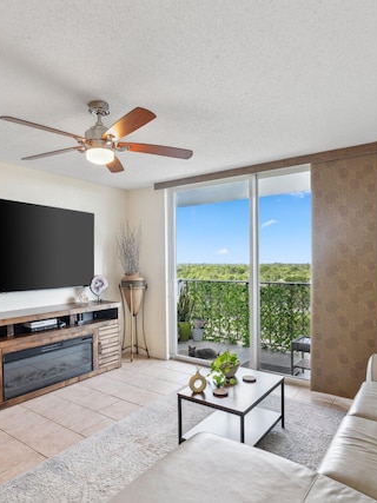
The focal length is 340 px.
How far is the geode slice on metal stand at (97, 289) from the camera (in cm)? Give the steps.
Endpoints: (104, 276), (94, 296)
Real size ≈ 29.2 cm
Size in the image = √((104 − 94)² + (296 − 276)²) = 22 px
Depth = focal length × real size ÷ size in the image = 340 × 29.2 ÷ 22 = 451.3 cm
